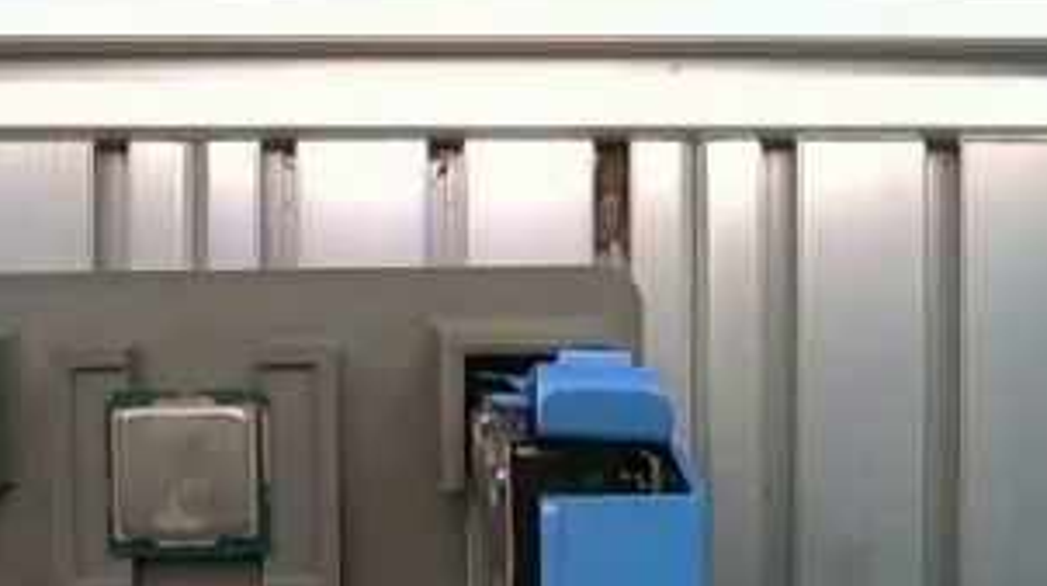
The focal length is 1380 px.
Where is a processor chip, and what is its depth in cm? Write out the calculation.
Location: (188, 483)
Opposite edges: (187, 397), (187, 553)
Size in pixels = 553 - 397 = 156 px
Actual size ≈ 3.5 cm
Depth = focal length * actual size / size in pixels = 1380 * 3.5 / 156 = 31.0 cm
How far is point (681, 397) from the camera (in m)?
0.33
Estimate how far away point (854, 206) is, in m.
0.33
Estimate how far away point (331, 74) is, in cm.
33.1
